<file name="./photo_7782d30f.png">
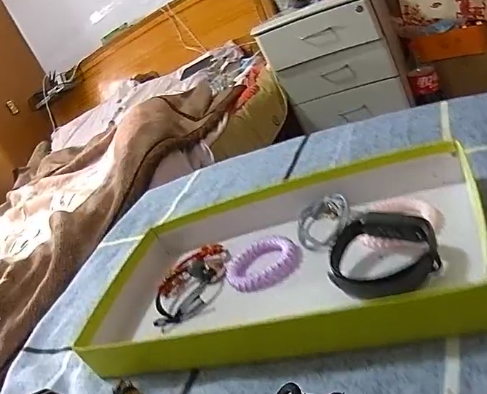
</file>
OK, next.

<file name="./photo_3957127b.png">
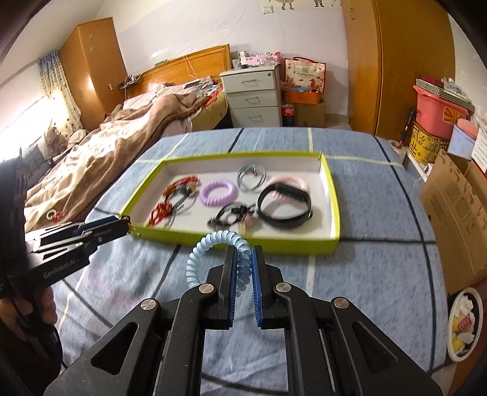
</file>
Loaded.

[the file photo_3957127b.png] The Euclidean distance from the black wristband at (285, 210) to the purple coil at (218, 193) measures 10 cm.
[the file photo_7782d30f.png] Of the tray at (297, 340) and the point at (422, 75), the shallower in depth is the tray at (297, 340).
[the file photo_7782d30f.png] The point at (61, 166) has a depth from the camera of 181 cm.
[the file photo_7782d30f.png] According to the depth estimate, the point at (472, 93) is 148 cm from the camera.
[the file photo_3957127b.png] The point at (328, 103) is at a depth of 143 cm.
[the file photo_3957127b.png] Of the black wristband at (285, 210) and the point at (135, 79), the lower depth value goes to the black wristband at (285, 210).
